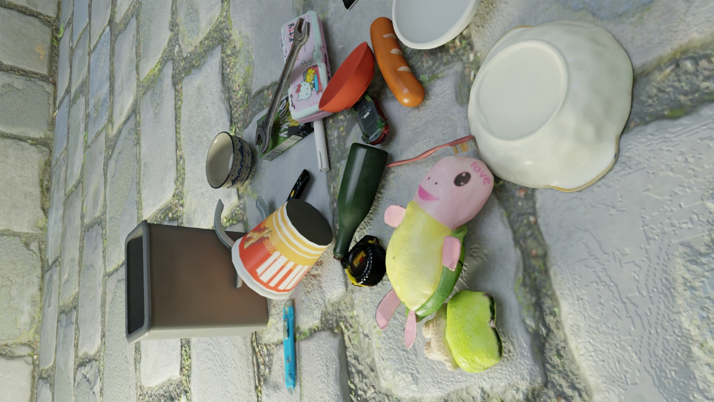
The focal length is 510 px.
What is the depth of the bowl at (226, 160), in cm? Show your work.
Endpoints: (226, 131), (226, 188)
Real size: about 11.4 cm
Size in pixels = 188 - 131 = 57 px
Depth = focal length * real size / size in pixels = 510 * 11.4 / 57 = 102.0 cm
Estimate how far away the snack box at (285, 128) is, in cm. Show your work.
Endpoints: (264, 159), (307, 122)
Real size: about 10.4 cm
Size in pixels = sqrt((307 - 264)^2 + (159 - 122)^2) = 57 px
Depth = focal length * real size / size in pixels = 510 * 10.4 / 57 = 93.1 cm
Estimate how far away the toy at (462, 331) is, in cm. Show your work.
Endpoints: (466, 290), (466, 372)
Real size: about 9.5 cm
Size in pixels = 372 - 290 = 82 px
Depth = focal length * real size / size in pixels = 510 * 9.5 / 82 = 59.1 cm
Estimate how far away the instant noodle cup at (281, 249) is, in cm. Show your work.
Endpoints: (311, 205), (248, 286)
Real size: about 16.5 cm
Size in pixels = sqrt((311 - 248)^2 + (286 - 205)^2) = 103 px
Depth = focal length * real size / size in pixels = 510 * 16.5 / 103 = 81.7 cm
